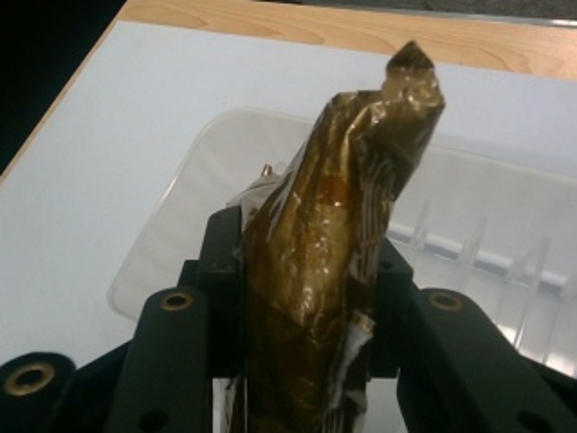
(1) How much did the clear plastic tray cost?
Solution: I can't tell from a photo.
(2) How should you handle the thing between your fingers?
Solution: Gently, without squeezing or tearing it.
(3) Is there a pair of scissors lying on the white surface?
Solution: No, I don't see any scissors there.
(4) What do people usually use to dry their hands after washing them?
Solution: A towel.
(5) For this photo, is the surface at x=100, y=392 or the surface at x=476, y=29 closer to the camera?
Solution: the surface at x=100, y=392
